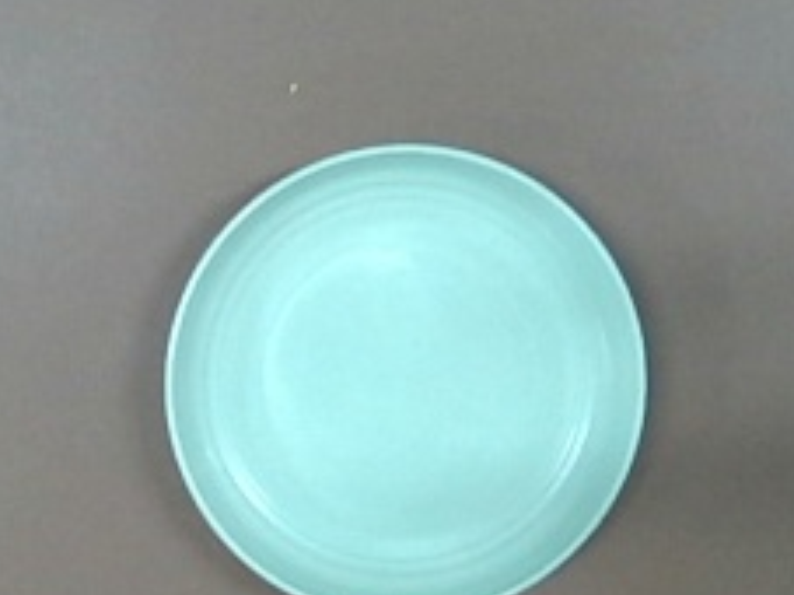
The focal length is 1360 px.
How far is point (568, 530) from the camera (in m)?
0.532
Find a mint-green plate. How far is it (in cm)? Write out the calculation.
Pixel: (407, 337)
Endpoints: (238, 552), (574, 215)
Apparent span = sqrt((574 - 238)^2 + (552 - 215)^2) = 476 px
True span: about 18.5 cm
Distance = focal length * true span / apparent span = 1360 * 18.5 / 476 = 52.9 cm
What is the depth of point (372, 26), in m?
0.520
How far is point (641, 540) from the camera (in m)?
0.546
